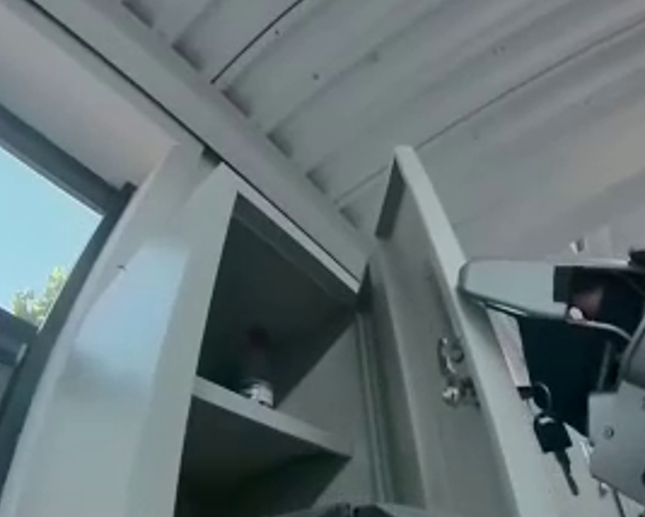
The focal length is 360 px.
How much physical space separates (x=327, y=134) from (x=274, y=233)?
1147 millimetres

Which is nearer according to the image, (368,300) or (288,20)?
(368,300)

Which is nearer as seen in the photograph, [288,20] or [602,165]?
[288,20]

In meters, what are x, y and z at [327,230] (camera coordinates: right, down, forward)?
(0.020, -0.122, 1.602)

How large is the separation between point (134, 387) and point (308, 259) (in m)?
0.306

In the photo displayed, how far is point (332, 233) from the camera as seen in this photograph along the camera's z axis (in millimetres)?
1613

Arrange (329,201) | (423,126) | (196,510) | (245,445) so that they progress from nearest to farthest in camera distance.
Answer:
1. (245,445)
2. (196,510)
3. (423,126)
4. (329,201)

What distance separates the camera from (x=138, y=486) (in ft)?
0.560

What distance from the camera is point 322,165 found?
5.251ft

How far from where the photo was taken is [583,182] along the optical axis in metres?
1.443

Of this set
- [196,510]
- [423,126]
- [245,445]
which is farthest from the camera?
[423,126]

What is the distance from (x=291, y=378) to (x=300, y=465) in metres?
0.158

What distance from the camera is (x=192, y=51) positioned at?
1.264 meters

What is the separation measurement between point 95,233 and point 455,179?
1461mm

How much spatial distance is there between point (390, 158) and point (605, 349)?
1.506m

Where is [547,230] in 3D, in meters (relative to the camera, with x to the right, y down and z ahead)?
(1.015, -0.158, 1.509)

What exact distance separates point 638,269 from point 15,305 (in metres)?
1.155

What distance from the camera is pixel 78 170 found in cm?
117.2

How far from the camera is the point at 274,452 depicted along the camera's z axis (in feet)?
1.333

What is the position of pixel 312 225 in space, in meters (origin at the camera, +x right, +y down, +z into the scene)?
(-0.042, -0.141, 1.584)

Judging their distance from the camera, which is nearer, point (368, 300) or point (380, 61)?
point (368, 300)

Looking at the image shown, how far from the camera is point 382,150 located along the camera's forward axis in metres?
1.558

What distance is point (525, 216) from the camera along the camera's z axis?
156.1 centimetres
